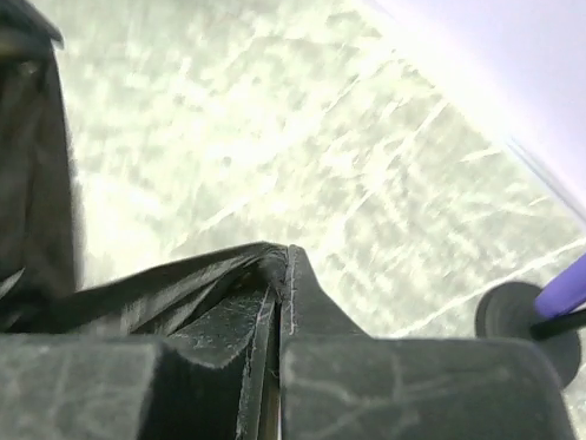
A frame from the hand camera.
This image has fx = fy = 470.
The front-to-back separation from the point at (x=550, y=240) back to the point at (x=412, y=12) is 8.6 cm.
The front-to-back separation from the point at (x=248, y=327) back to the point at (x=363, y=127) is 46.8 cm.
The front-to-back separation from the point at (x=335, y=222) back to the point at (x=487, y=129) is 10.1 cm.
